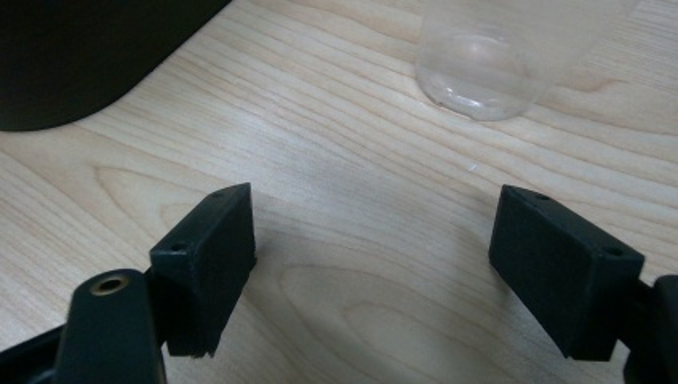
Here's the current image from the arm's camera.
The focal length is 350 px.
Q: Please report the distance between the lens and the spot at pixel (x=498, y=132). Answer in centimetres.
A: That's 12.5 centimetres.
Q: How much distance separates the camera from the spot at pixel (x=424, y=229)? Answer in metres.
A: 0.107 metres from the camera.
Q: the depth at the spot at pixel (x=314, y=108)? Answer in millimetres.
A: Its depth is about 131 millimetres.
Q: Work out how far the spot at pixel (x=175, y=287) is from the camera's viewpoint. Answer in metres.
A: It's about 0.061 metres away.
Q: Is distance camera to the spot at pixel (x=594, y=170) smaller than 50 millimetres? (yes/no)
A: No
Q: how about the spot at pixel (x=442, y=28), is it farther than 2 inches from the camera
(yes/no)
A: Yes
